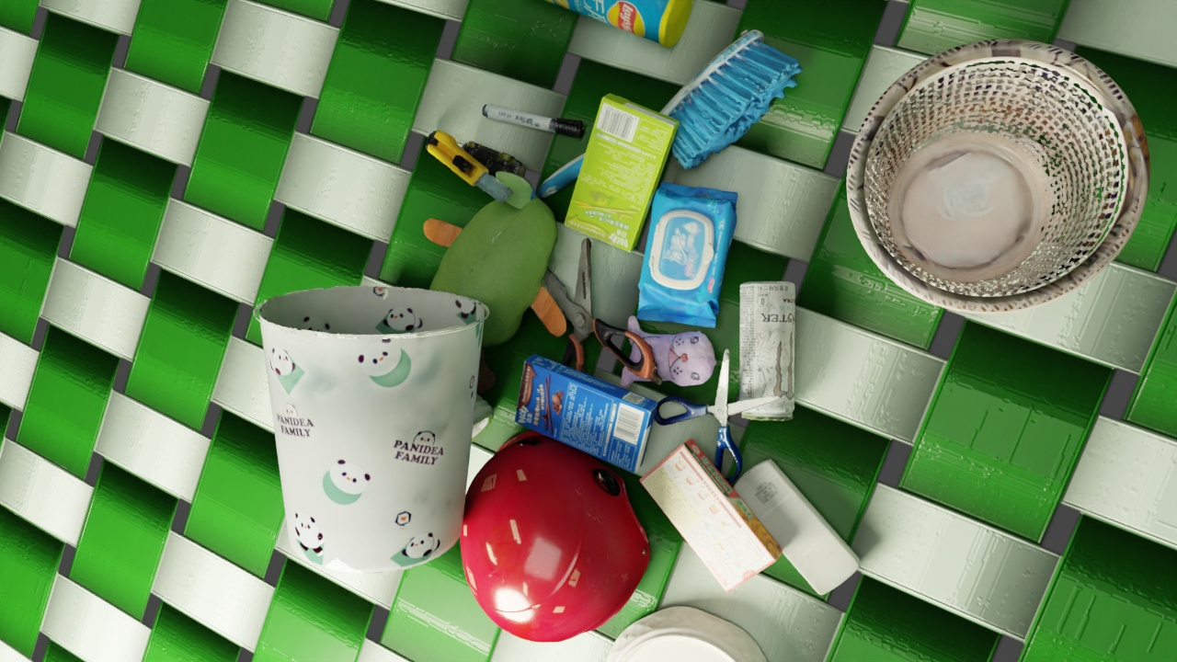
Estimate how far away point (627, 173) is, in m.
0.920
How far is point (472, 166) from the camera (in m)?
0.968
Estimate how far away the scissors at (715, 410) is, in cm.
90.8
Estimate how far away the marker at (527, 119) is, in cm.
100.8
